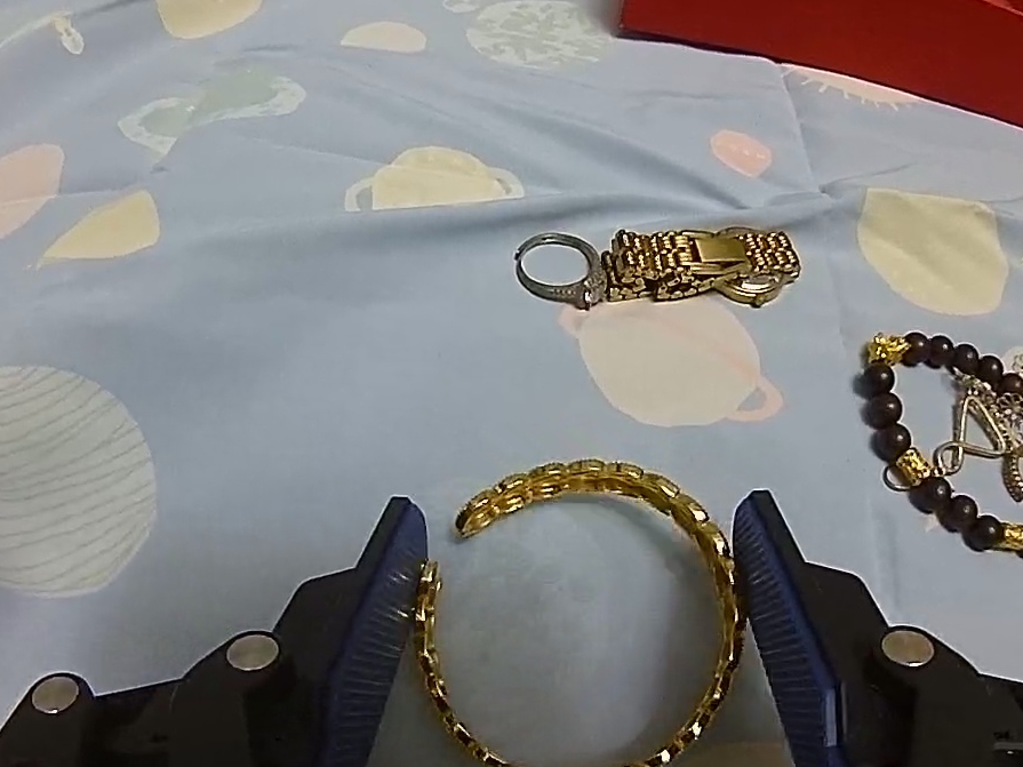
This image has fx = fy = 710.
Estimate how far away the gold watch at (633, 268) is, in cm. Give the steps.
Real size ≈ 7.1 cm
Edges: (514, 270), (800, 266)
Size in pixels = √((800 - 514)² + (270 - 266)²) = 286 px
Depth = focal length × real size / size in pixels = 710 × 7.1 / 286 = 17.6 cm
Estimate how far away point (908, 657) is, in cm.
7.0
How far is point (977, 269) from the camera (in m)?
0.19
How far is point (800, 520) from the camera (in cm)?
13.7
